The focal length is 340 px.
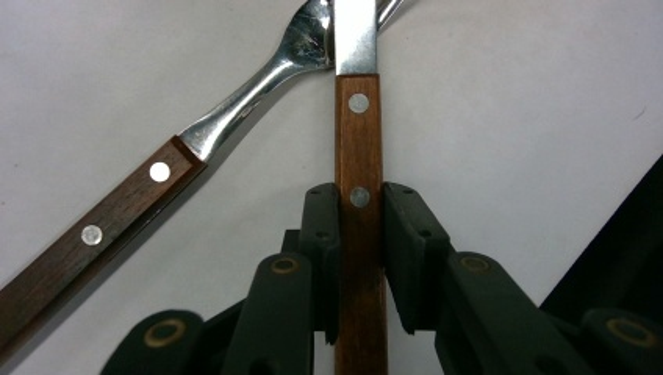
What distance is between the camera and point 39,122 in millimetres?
108

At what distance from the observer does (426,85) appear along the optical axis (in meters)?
0.113

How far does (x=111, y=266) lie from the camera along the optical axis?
4.22 inches

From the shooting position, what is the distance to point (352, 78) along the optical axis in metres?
0.089

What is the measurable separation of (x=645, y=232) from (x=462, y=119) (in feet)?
0.248

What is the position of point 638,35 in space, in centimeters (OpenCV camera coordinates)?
(10.6, -5.3, 11.7)

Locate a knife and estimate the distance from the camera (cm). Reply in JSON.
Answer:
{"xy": [358, 141], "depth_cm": 8.8}

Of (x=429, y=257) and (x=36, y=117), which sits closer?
(x=429, y=257)

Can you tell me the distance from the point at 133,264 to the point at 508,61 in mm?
141

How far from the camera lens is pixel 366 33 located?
9.5cm

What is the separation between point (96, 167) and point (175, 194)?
29 millimetres

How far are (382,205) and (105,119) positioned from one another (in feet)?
0.305

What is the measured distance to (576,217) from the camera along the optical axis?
11.4 cm

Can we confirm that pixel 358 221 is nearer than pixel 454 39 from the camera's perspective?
Yes

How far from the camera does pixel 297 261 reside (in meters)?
0.065

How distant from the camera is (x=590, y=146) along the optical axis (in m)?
0.115

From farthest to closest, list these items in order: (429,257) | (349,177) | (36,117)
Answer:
1. (36,117)
2. (349,177)
3. (429,257)

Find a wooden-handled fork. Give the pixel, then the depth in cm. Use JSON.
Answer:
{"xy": [235, 110], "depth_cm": 11.0}

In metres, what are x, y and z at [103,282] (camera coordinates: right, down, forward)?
(-0.072, 0.030, 0.107)
